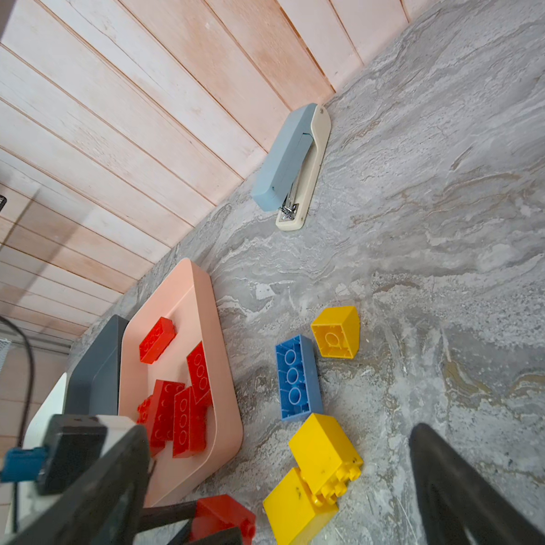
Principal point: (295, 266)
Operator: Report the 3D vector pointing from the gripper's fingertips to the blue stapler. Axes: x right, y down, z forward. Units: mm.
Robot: (10, -140, 251)
